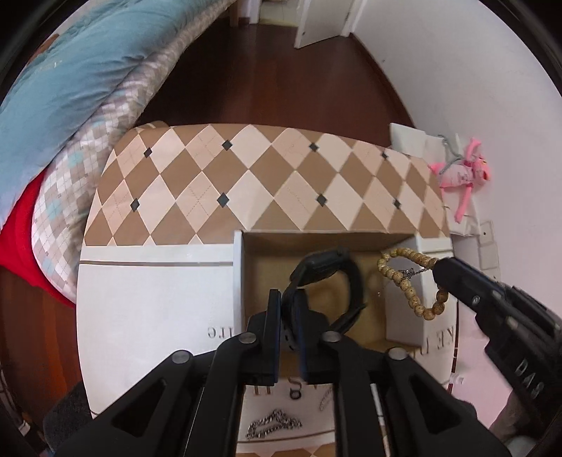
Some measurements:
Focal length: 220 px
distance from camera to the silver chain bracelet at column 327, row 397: 0.202 m
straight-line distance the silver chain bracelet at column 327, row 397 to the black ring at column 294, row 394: 0.041 m
